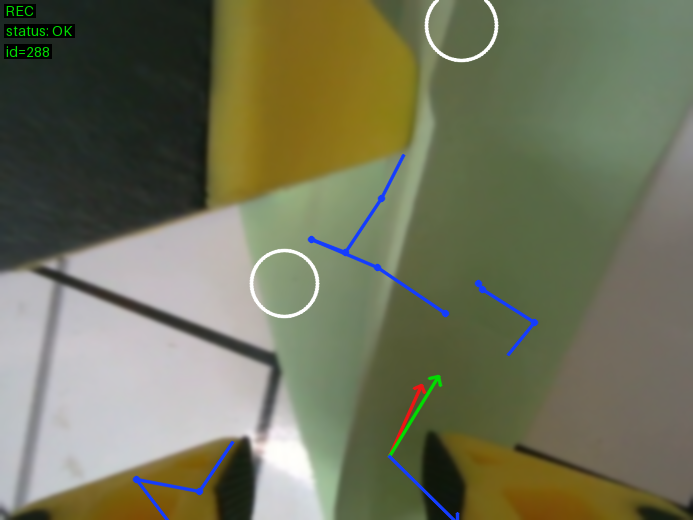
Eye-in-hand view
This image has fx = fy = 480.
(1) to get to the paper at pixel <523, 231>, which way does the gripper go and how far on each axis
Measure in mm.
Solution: The fingertips need to go 42 millimeters right, 35 millimeters up and 33 millimeters forward.
